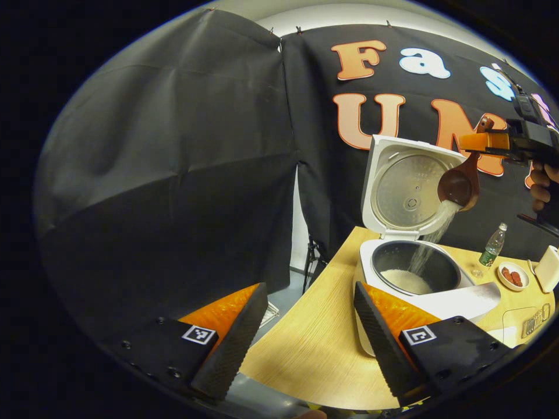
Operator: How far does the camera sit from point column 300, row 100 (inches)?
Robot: around 32.3 in
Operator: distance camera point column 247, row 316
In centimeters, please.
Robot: around 10.0 cm
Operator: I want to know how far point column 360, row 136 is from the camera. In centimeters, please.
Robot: around 73.0 cm
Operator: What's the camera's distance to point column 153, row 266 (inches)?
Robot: around 17.4 in
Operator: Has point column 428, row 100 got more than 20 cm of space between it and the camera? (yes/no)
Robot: yes
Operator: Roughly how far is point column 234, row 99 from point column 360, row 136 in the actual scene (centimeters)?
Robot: around 56.8 cm
